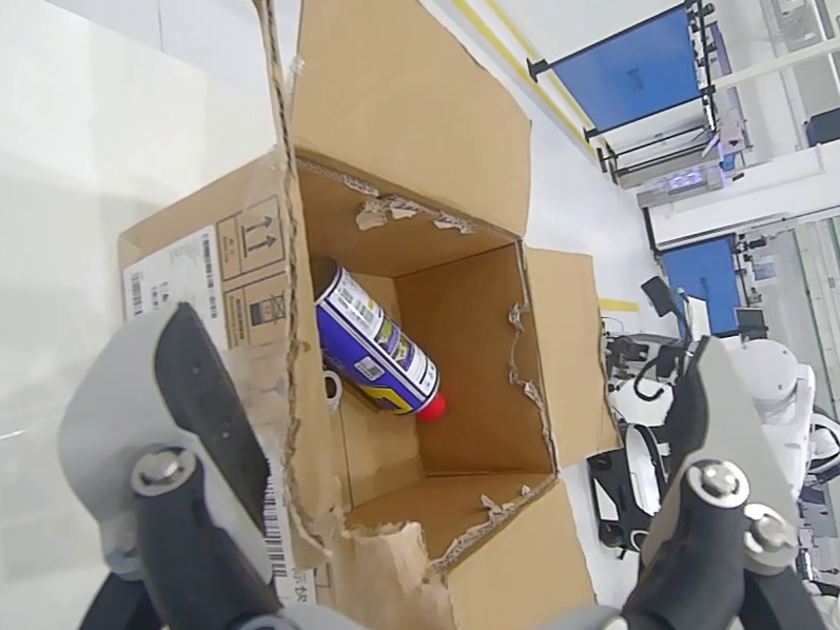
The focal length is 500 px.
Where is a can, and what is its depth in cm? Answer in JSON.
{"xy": [376, 343], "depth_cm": 42.8}
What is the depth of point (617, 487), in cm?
294.1
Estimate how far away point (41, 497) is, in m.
0.261
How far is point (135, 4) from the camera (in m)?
1.006
